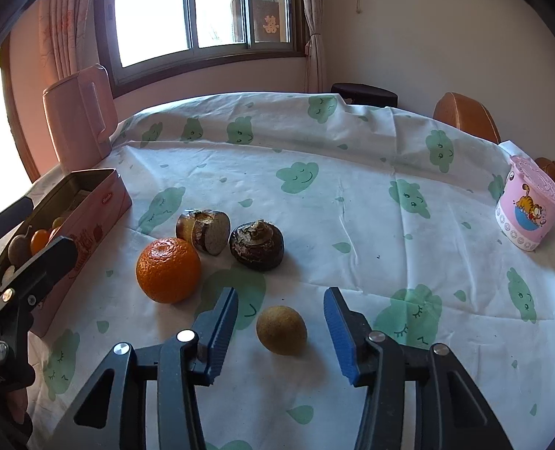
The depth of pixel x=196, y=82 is 1.1m.
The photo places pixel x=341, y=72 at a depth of 1.9m.
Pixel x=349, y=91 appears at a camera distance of 1.5m.
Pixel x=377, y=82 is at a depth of 1.8m.
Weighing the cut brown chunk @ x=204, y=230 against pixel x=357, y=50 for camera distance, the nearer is the cut brown chunk @ x=204, y=230.
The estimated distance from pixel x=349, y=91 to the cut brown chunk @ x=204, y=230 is 1.9m.
